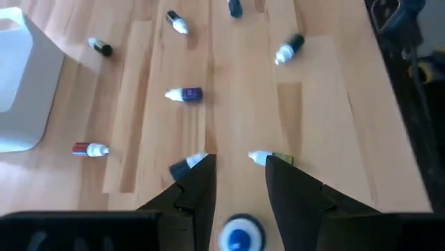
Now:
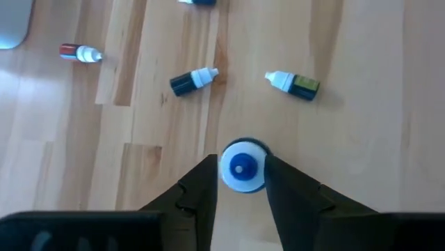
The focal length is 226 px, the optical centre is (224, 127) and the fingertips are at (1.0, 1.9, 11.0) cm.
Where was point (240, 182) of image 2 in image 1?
out of view
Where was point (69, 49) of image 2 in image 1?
[81, 147]
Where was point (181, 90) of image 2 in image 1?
[178, 174]
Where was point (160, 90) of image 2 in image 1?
[160, 175]
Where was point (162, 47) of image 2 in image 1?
[160, 138]
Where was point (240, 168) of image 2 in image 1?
[237, 245]
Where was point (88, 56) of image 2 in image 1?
[97, 151]
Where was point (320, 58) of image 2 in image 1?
[291, 135]
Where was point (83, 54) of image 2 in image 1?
[92, 151]
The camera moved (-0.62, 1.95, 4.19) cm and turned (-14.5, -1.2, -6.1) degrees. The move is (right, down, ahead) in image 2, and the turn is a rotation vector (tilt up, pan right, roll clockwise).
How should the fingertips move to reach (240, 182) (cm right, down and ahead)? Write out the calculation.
Same point in image 1: out of view, so can't triangulate
Depth ≈ 11.2 cm
Right of the camera = (x - centre x) * depth / focal length = (240 - 224) * 11.2 / 226 = 0.8 cm
Down from the camera = (y - centre y) * depth / focal length = (182 - 127) * 11.2 / 226 = 2.7 cm
From the fingertips = (right, down, depth) - fingertips = (0.8, 2.7, 11.2) - (1.0, 1.9, 11.0) = (-0.2, 0.8, 0.2) cm
Between the fingers? yes
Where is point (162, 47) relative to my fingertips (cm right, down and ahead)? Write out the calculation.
Same point in image 1: (160, 138)
Lens distortion: small
Without the rotation = (160, 138) rotated by (14.5, 1.2, 6.1) degrees = (166, 74)
Disparity in y = 74 - 47 = 27 px
Pixels from centre = 74 - 127 = -53 px
Depth = (focal length * move down - pixels from centre * move ahead) / disparity = (226 * 1.95 - (-53) * 4.19) / 27 = (440.7 - (-222.07)) / 27 = 662.77 / 27 = 24.5 cm
Right of the camera = (x - centre x) * depth / focal length = (162 - 224) * 24.5 / 226 = -6.7 cm
Down from the camera = (y - centre y) * depth / focal length = (47 - 127) * 24.5 / 226 = -8.7 cm
From the fingertips = (right, down, depth) - fingertips = (-6.7, -8.7, 24.5) - (1.0, 1.9, 11.0) = (-7.7, -10.6, 13.5) cm
Between the fingers? no
